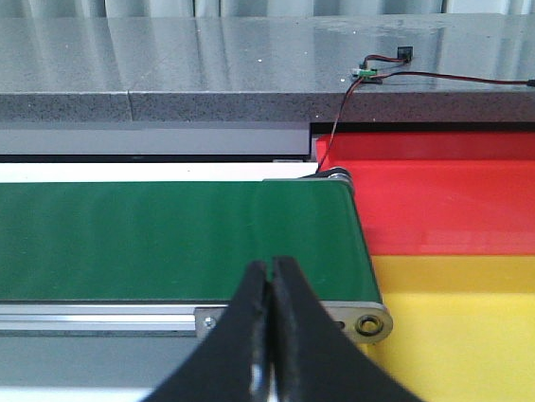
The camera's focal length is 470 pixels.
Prompt: how much sideways and how much vertical for the gripper to target the yellow tray seen at (481, 336)
I need it in inches. Format: JSON Positive means left and down.
Response: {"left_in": -5.8, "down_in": 6.1}

Prompt: The red tray seen at (447, 192) is on the left or the right of the end effector? Format: JSON
Response: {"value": "right"}

Prompt: Would moving the gripper 4 inches in its pointing direction leave it still before the yellow tray seen at (481, 336)? Format: JSON
Response: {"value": true}

Prompt: How much farther forward along the approach axis is the red tray seen at (447, 192) than the fingertips? I need it in inches. Format: JSON
Response: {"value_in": 14.9}

